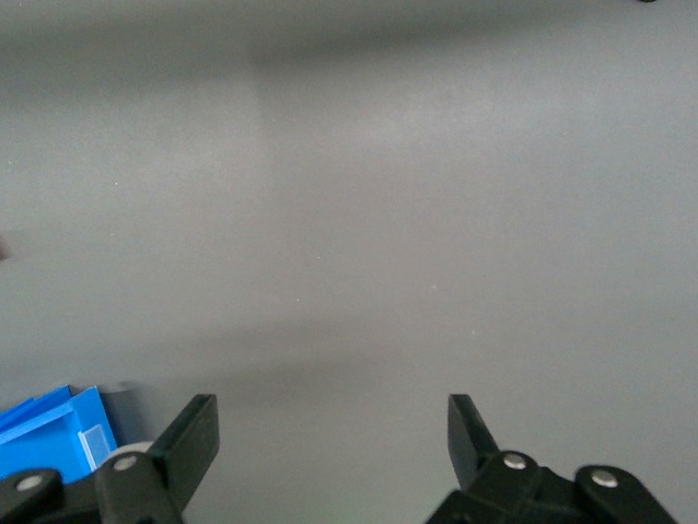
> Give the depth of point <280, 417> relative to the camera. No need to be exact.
625 mm.
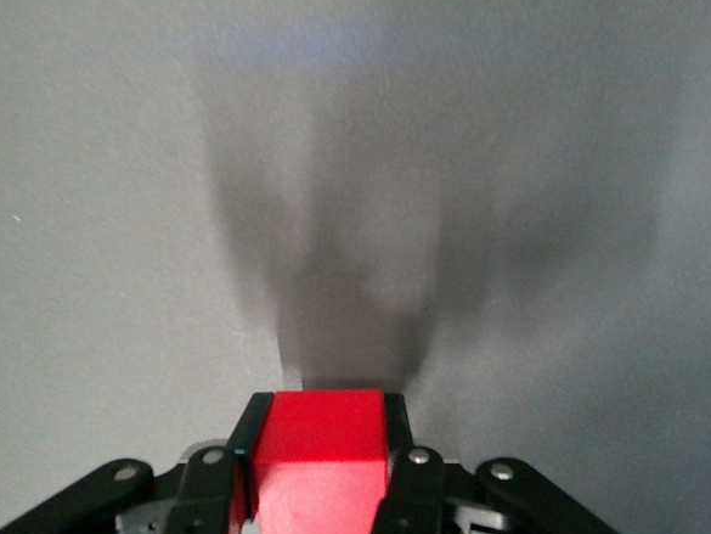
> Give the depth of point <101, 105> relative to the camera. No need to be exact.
141 mm.
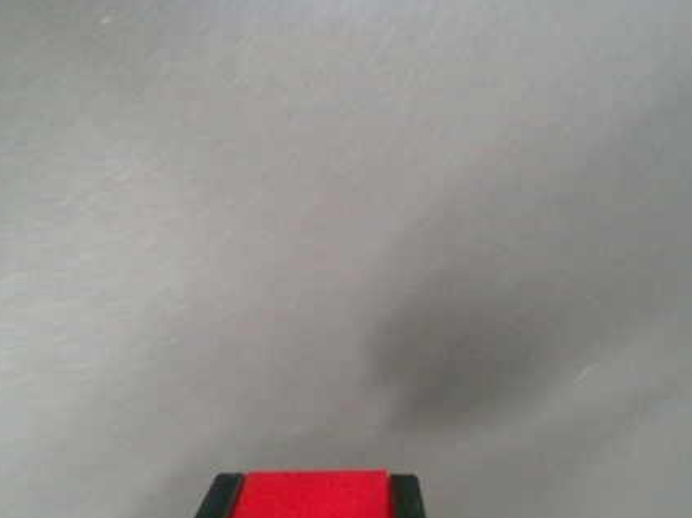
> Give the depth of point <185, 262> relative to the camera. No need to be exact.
201 mm.
